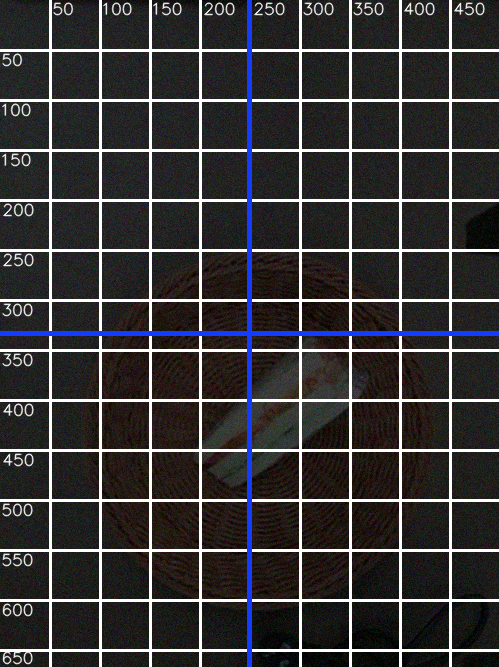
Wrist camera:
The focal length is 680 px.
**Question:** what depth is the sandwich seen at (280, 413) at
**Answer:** 50 centimeters.

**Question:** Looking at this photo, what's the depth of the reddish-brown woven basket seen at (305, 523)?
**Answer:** 58 centimeters.

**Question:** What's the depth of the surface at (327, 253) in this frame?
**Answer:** 63 centimeters.

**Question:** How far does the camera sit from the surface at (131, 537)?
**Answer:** 51 centimeters.

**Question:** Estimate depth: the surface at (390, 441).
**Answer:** 59 centimeters.

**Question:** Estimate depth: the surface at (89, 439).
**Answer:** 51 centimeters.

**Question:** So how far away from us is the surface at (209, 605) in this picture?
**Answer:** 57 centimeters.

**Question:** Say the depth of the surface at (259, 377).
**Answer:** 58 centimeters.

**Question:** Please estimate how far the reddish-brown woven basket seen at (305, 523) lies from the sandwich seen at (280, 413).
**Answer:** 14 centimeters.

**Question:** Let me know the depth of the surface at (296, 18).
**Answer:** 64 centimeters.

